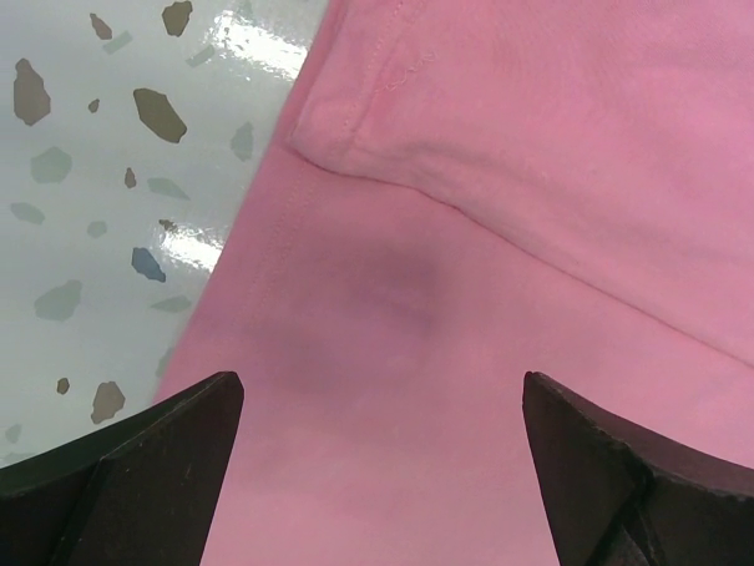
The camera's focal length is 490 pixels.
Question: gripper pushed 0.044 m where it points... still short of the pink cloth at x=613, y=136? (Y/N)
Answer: Y

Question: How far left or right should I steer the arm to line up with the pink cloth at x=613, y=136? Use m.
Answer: right by 0.092

